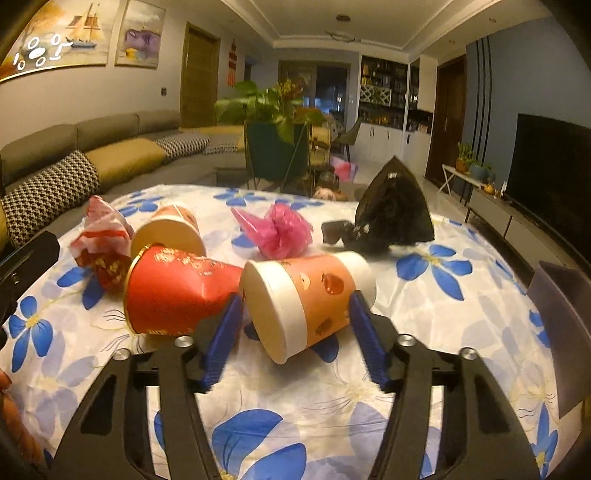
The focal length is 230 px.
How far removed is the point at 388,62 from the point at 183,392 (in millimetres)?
5390

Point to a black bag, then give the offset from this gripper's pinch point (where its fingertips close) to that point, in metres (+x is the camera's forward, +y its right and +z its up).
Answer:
(395,206), offset (0.088, 0.102, 0.073)

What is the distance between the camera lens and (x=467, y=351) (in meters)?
0.06

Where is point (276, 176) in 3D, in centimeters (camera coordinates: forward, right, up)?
(57.4, -4.9, 17.1)

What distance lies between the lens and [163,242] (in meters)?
0.17

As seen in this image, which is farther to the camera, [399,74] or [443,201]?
[399,74]

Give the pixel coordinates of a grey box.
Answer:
(565, 332)

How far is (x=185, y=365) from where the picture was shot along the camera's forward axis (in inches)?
2.39

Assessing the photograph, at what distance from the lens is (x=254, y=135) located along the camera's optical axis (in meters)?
0.52

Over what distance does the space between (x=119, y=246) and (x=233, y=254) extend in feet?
0.41

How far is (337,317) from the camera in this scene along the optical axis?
136 mm

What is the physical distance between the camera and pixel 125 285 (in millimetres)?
123

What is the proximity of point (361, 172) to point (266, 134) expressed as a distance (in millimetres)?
3051

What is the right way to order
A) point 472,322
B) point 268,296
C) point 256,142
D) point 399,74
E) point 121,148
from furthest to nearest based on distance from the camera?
1. point 399,74
2. point 121,148
3. point 256,142
4. point 472,322
5. point 268,296

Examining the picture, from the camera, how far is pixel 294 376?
13.6 cm

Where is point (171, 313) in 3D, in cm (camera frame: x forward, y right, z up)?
(12.8, -8.0, -4.7)

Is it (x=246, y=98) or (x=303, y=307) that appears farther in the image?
(x=246, y=98)

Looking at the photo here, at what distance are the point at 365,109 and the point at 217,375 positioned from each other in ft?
16.71

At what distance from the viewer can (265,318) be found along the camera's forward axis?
12.8 cm

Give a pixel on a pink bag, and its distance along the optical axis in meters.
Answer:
[280,230], 0.230 meters
